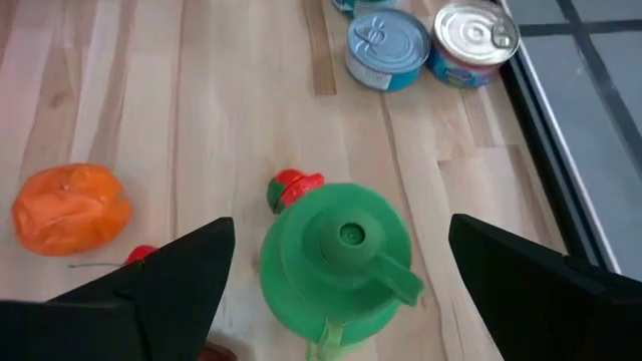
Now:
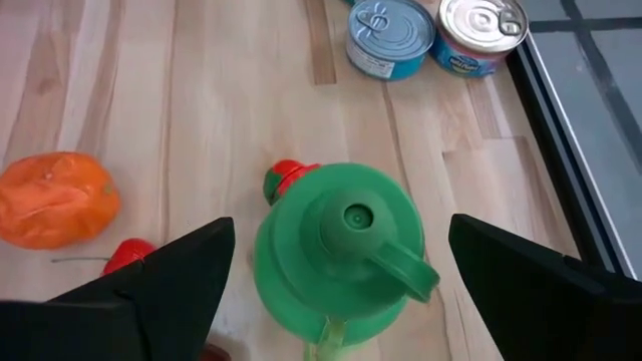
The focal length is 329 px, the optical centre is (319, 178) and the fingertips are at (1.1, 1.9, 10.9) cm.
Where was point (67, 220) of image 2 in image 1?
[83, 228]
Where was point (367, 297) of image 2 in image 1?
[362, 302]
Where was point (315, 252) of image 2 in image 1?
[317, 263]
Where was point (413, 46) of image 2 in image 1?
[410, 59]
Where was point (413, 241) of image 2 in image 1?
[402, 253]
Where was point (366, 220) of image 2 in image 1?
[359, 236]
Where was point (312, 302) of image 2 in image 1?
[314, 307]
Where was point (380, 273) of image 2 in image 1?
[373, 281]
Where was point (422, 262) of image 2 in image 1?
[409, 271]
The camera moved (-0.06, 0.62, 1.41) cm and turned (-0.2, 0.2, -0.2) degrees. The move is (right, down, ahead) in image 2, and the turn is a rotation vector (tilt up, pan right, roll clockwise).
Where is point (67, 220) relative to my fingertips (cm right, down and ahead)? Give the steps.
Match in image 1: (83, 228)
Lens distortion: small
With the camera's turn undone = (83, 228) rotated by (0.2, -0.2, 0.2) degrees = (81, 226)
Disparity in x = 81 - 67 = 14 px
Pixels from centre = 81 - 319 = -238 px
Depth = (focal length * move right - pixels from centre * move ahead) / disparity = (329 * (-0.06) - (-238) * 1.41) / 14 = (-19.74 - (-335.58)) / 14 = 315.84 / 14 = 22.6 cm
Right of the camera ≈ -17.6 cm
Down from the camera ≈ 2.9 cm
From the fingertips = (right, down, depth) - fingertips = (-17.6, 2.9, 22.6) - (1.1, 1.9, 10.9) = (-18.7, 1.0, 11.7) cm
Is that point where the fingertips would close? no
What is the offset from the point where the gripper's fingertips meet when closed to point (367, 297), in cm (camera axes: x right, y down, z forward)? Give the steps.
Match in image 1: (362, 302)
Lens distortion: small
With the camera's turn undone = (362, 302) rotated by (0.2, -0.2, 0.2) degrees = (360, 301)
Disparity in x = 360 - 367 = -7 px, too small to triangulate
Estimated depth ≈ 9.0 cm
Right of the camera = (x - centre x) * depth / focal length = (367 - 319) * 9.0 / 329 = 1.3 cm
Down from the camera = (y - centre y) * depth / focal length = (297 - 178) * 9.0 / 329 = 3.3 cm
From the fingertips = (right, down, depth) - fingertips = (1.3, 3.3, 9.0) - (1.1, 1.9, 10.9) = (0.2, 1.4, -1.9) cm
Is that point where the fingertips would close? yes
